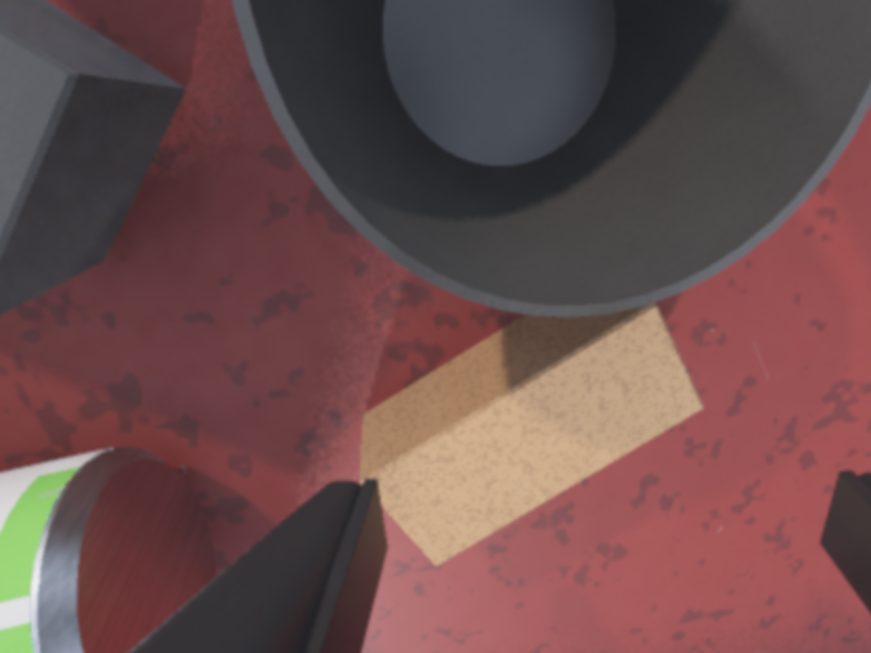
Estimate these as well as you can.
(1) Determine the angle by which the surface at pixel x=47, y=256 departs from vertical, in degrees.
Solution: 0 deg
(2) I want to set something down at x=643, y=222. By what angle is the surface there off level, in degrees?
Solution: 77 deg
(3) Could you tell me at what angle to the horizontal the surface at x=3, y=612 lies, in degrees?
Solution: 41 deg
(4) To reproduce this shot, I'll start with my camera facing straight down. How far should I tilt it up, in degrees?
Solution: 21 deg
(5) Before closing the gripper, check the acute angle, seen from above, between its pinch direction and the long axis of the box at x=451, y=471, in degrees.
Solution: 28 deg
